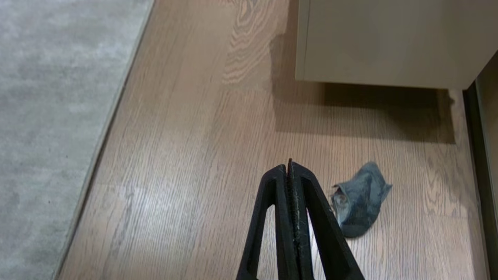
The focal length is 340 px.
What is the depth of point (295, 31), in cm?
98.4
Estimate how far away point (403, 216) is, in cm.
73.6
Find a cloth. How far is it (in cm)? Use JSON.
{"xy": [358, 203], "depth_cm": 68.7}
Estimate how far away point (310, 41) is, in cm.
66.5
